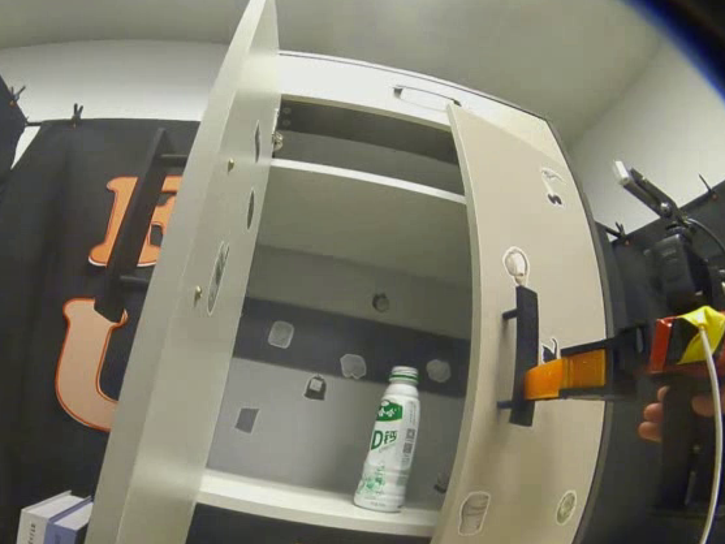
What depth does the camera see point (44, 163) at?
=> About 0.878 meters from the camera.
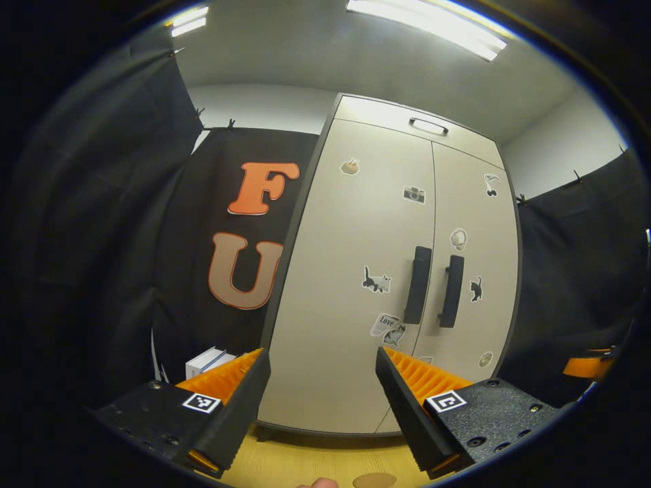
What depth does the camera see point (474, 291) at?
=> About 0.320 meters from the camera.
